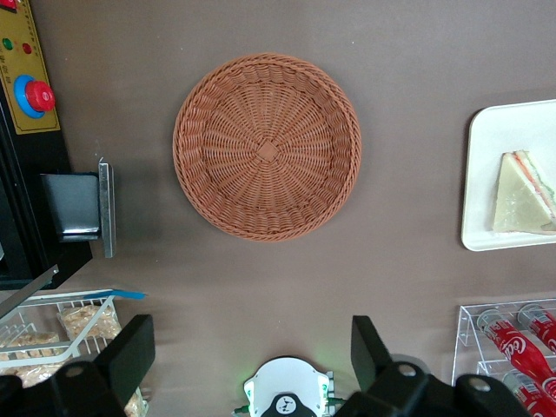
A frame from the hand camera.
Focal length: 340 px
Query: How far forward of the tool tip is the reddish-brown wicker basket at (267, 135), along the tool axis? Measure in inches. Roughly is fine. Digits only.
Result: 16
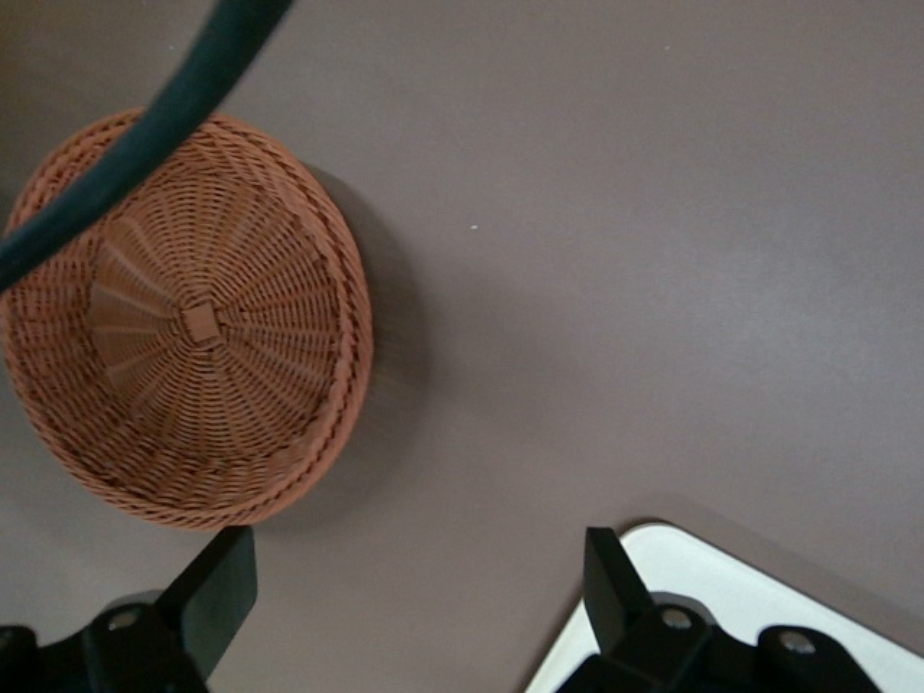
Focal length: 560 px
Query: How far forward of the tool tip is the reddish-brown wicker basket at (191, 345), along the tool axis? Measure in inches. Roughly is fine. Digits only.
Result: 11
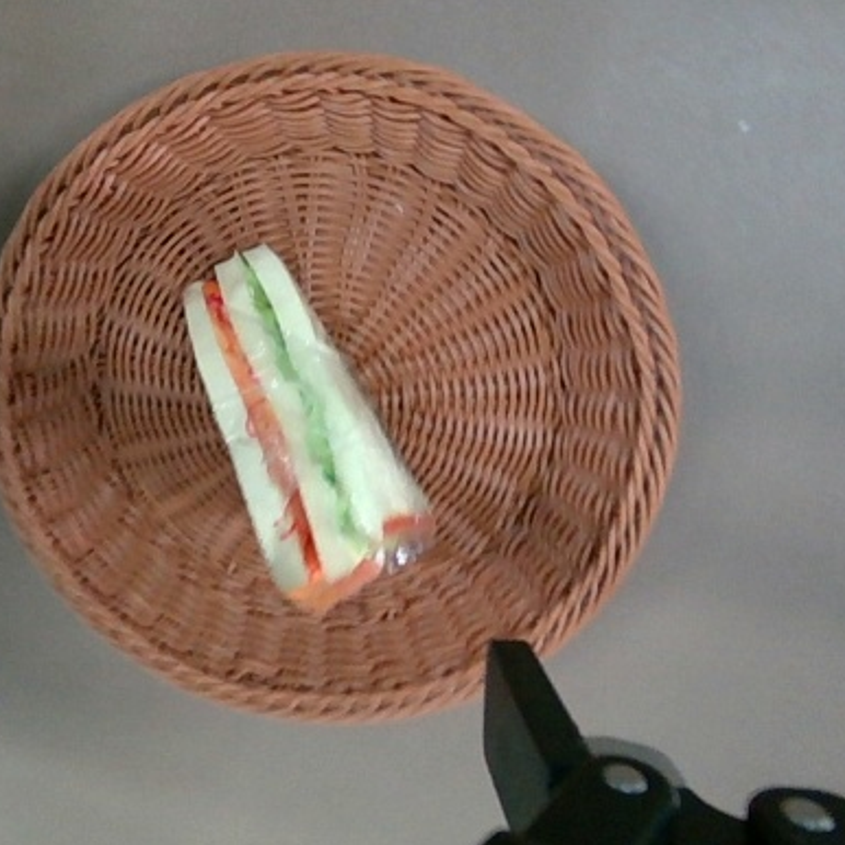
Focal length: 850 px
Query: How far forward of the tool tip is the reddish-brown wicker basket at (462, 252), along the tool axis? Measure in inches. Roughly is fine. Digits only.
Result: 9
